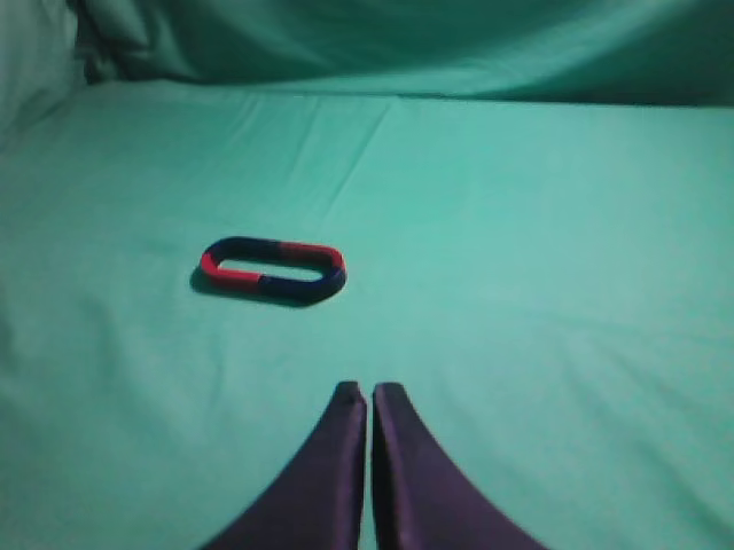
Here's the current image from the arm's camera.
Say how far the point at [528, 265] is from the point at [463, 377].
a: 23 cm
b: 14 cm
b
Looking at this photo, is the point at [90, 496] or the point at [259, 203] farther from where the picture was taken?
a: the point at [259, 203]
b: the point at [90, 496]
a
In this picture, how far from the camera is the point at [528, 265]?
a: 53 cm
b: 89 cm
a
Who is nearer to the camera, the point at [640, 445] or the point at [273, 157]?
a: the point at [640, 445]
b: the point at [273, 157]
a
What depth does the camera see the point at [463, 377] at?
a: 46 cm
b: 98 cm
a
Guess how far the point at [327, 488] is from the lens.
a: 8 cm
b: 14 cm
a
Straight-line distance, the point at [327, 488] to the point at [90, 496]?
a: 87 cm
b: 43 cm
b
